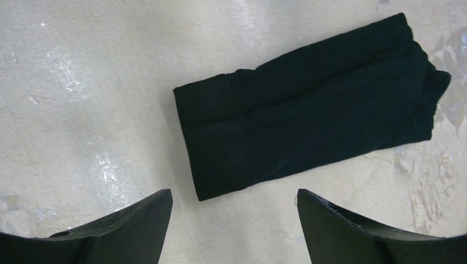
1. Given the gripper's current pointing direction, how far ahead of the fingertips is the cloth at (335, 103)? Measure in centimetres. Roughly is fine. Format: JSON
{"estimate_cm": 8}
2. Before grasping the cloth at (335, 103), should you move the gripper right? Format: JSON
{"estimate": true}
